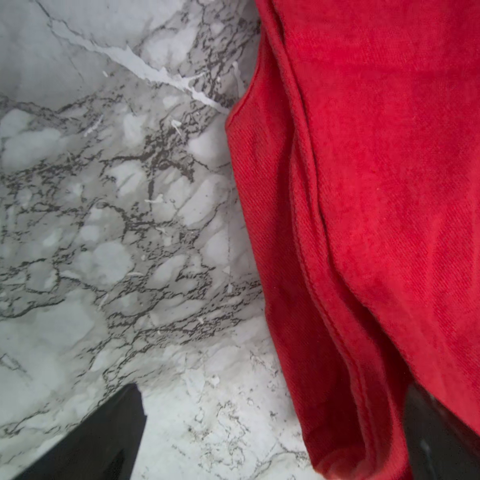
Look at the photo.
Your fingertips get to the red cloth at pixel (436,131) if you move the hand 3.1 inches to the right, 3.0 inches up and 2.8 inches forward.
